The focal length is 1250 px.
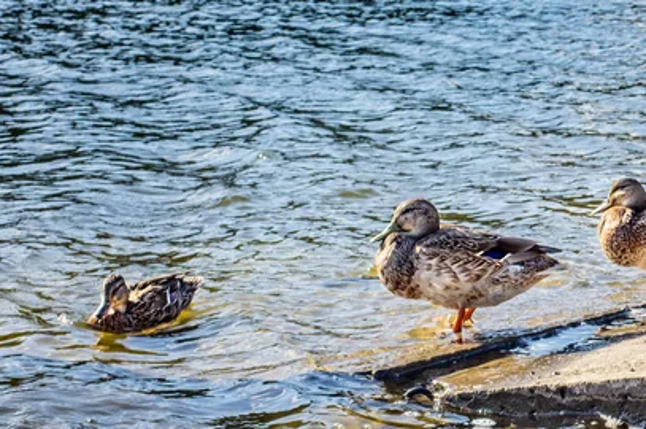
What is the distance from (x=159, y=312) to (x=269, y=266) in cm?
196

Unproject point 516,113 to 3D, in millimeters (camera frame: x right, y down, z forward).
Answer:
(3058, -1591, 19597)

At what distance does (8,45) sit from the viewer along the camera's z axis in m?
29.1

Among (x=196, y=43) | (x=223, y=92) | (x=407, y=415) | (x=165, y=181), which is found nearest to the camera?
(x=407, y=415)

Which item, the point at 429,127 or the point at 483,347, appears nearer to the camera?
the point at 483,347

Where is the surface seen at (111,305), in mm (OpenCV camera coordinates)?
(-1655, 715, 9912)

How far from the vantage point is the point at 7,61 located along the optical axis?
87.0 ft

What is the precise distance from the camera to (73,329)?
997cm

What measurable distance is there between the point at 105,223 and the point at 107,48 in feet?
53.8

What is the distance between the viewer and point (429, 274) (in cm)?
909

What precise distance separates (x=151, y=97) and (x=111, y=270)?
35.6ft

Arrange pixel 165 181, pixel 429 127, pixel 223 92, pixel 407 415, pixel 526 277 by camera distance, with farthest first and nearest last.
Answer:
pixel 223 92, pixel 429 127, pixel 165 181, pixel 526 277, pixel 407 415

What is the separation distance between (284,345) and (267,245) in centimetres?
313

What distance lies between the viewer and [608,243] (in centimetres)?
1017

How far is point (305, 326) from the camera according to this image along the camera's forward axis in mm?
9811

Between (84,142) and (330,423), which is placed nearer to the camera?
(330,423)

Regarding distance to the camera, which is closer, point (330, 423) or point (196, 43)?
point (330, 423)

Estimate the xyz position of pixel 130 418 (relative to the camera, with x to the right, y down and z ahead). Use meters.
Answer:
(-1.20, 1.27, 7.90)

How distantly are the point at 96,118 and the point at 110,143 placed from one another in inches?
90.3

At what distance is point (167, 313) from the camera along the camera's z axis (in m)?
9.93

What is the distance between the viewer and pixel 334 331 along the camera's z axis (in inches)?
382

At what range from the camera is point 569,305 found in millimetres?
10089

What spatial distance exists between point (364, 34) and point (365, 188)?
17.5 metres
